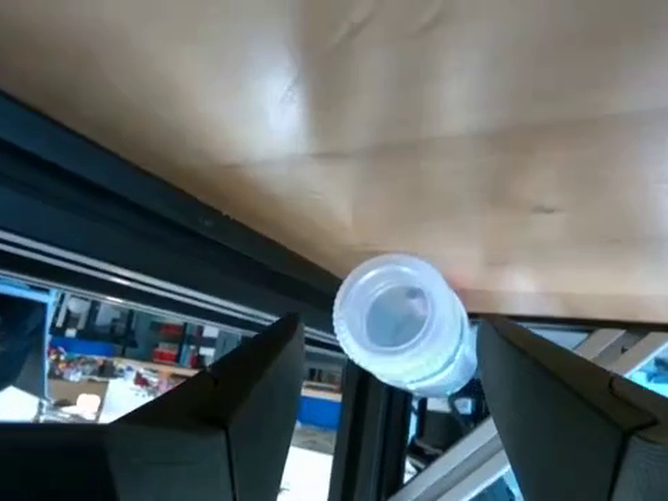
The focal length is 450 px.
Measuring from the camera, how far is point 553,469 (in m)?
0.070

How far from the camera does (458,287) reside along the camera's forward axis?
0.186 metres

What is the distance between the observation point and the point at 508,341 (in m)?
0.085

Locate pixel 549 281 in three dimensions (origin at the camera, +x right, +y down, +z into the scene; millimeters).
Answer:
(76, 11, 159)

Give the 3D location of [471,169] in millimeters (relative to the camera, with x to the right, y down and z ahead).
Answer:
(26, -15, 85)

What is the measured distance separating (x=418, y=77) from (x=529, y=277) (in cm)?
11.6

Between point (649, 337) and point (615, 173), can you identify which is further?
point (649, 337)

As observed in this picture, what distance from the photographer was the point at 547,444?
71 millimetres

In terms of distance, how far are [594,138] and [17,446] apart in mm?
81

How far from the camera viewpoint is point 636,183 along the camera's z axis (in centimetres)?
8.1

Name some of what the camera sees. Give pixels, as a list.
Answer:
- small clear-capped white bottle (405, 320)

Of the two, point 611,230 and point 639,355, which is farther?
point 639,355

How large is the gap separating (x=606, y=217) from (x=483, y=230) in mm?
28

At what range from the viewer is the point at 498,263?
0.479ft

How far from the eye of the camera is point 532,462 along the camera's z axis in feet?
0.252

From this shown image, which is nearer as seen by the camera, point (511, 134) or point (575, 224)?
point (511, 134)

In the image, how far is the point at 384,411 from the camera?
20.8cm

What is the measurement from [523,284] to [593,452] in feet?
0.378
